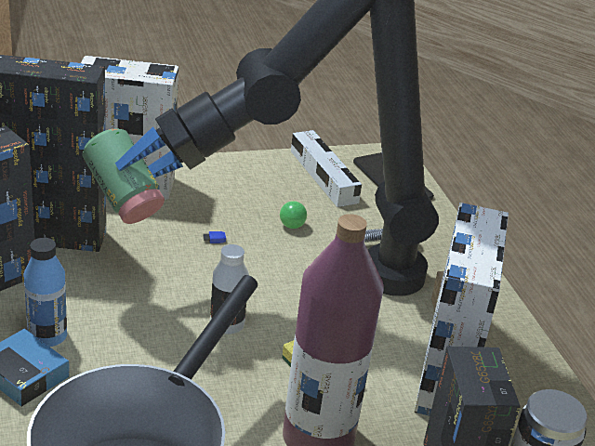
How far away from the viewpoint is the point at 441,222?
162.1 centimetres

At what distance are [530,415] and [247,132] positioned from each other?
2561mm

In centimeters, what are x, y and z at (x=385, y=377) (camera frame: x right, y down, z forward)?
(11.4, 20.1, 130.4)

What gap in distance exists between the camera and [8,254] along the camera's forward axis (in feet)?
4.420

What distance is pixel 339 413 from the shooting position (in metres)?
1.132

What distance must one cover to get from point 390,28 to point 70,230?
21.74 inches

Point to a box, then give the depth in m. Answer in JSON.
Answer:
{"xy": [465, 292], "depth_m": 1.141}

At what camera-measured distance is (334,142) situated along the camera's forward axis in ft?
11.627

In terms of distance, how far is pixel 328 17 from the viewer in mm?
1213

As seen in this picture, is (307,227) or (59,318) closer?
(59,318)

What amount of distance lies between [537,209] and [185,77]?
4.684ft

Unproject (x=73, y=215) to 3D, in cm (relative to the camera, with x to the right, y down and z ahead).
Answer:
(-31.8, -1.1, 142.9)

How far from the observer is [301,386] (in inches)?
44.22

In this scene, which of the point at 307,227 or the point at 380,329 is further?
the point at 307,227

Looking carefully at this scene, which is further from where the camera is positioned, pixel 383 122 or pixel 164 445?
pixel 383 122

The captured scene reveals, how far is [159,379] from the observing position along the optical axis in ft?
3.665

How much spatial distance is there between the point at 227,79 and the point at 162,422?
111.41 inches

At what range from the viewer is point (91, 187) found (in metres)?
1.401
